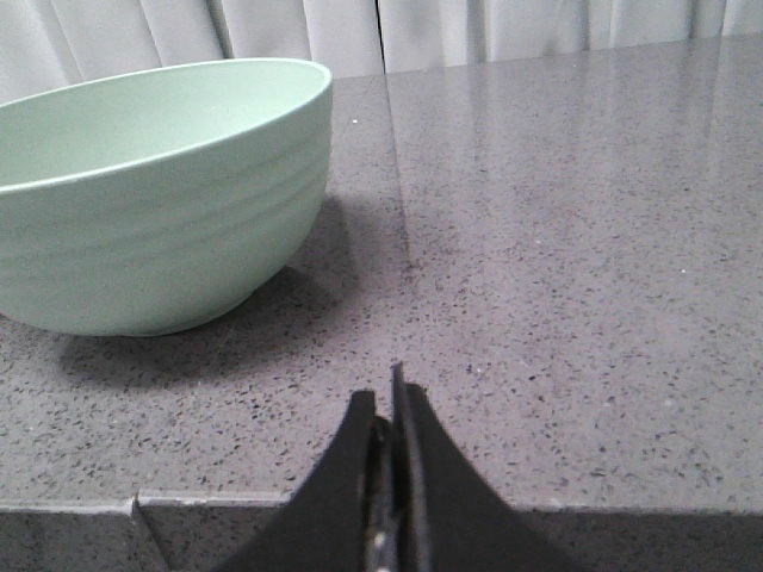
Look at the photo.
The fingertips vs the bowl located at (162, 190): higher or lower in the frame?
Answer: Lower.
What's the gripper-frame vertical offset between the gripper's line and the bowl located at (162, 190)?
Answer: Up by 1.1 inches.
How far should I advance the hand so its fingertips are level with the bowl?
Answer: ~3.8 inches.
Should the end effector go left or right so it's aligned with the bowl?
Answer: Left.
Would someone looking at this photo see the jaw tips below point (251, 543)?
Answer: No.
